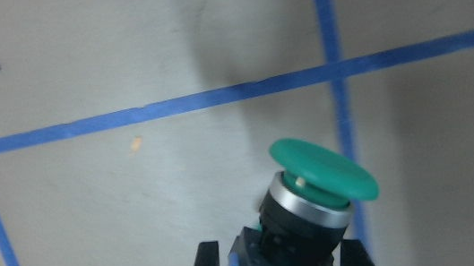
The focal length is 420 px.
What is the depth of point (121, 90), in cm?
25.6
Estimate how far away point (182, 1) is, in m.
0.239
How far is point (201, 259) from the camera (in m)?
0.139
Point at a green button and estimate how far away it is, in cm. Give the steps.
Location: (320, 175)
Opposite edges: (271, 155), (374, 199)
Size in pixels = sqrt((374 - 271)**2 + (199 - 155)**2) = 112 px
Actual size ~ 3.7 cm
Distance from the camera = focal length * actual size / size in pixels = 420 * 3.7 / 112 = 13.9 cm
